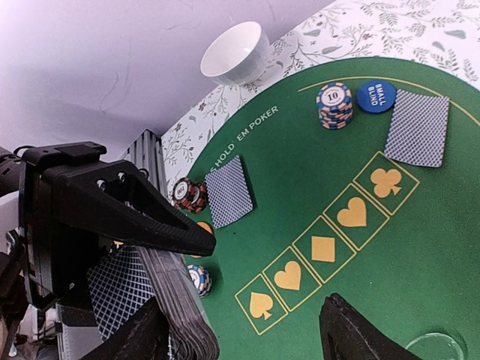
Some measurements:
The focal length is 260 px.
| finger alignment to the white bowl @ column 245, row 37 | 1 cm to the right, 14 cm up. |
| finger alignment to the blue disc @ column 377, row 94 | 16 cm to the right, 7 cm up. |
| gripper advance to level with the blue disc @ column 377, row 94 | 21 cm. |
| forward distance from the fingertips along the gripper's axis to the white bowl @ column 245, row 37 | 37 cm. |
